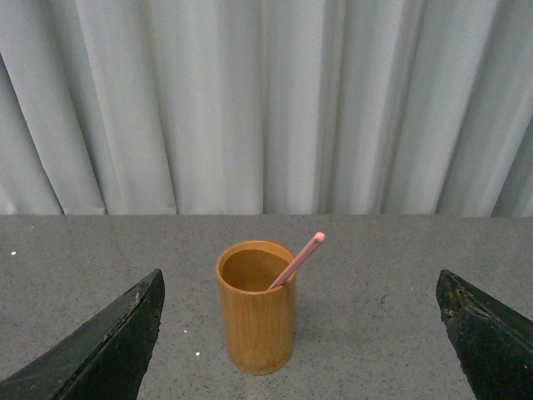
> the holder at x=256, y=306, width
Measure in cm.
7.6 centimetres, roughly.
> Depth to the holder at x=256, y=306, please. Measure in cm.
Maybe 31.7 centimetres.
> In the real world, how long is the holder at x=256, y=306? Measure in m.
around 0.150 metres
